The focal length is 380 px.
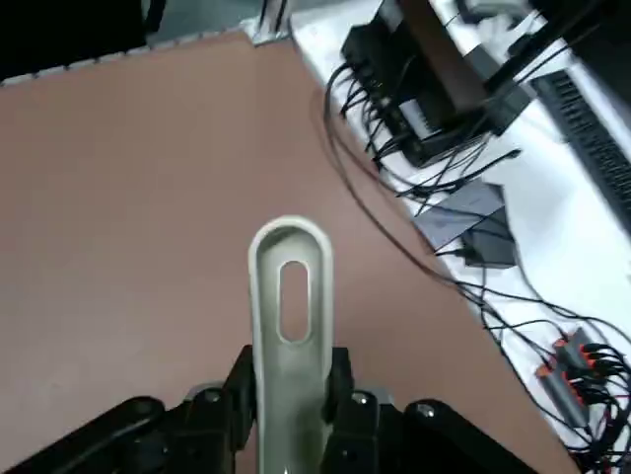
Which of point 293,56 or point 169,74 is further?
point 293,56

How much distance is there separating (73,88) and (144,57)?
110mm

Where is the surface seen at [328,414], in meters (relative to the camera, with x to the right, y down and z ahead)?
(0.004, 0.062, 0.138)

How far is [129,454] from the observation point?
96 mm

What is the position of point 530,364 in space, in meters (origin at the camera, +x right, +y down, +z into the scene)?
(0.349, 0.199, 0.619)

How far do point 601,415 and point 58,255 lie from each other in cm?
82.1

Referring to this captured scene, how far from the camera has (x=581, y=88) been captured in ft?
2.943

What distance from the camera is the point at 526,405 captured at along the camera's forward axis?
0.590m

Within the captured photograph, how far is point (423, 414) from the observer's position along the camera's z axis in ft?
0.324

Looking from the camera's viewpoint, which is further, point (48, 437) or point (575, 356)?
point (575, 356)

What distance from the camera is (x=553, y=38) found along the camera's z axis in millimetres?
616

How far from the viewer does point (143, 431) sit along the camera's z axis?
9.7 cm

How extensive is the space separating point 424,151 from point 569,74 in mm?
557

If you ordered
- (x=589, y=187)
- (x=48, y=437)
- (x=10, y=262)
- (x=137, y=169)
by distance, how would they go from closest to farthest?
(x=48, y=437)
(x=10, y=262)
(x=137, y=169)
(x=589, y=187)

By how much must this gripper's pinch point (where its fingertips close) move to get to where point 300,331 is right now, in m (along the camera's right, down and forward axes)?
(-0.014, 0.067, 0.351)

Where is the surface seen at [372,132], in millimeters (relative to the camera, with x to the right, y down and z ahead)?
(95, -188, 658)

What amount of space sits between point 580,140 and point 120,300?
3.071 feet

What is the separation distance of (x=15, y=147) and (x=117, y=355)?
0.941 feet

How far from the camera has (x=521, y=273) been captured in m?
0.674

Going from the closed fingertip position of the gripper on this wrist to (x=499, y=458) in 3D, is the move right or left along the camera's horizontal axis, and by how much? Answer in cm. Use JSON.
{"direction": "right", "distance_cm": 4.8}

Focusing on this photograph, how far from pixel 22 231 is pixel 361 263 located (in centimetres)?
43.2

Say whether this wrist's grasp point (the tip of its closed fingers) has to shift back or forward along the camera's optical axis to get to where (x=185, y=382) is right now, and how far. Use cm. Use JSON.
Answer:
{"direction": "forward", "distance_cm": 29.1}

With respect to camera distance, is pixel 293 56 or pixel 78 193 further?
pixel 293 56

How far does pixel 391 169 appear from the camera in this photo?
0.651 m

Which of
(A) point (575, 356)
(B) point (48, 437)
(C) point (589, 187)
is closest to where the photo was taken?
(B) point (48, 437)

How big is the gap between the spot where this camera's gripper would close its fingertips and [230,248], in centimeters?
37.7

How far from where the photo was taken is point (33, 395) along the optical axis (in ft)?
1.300
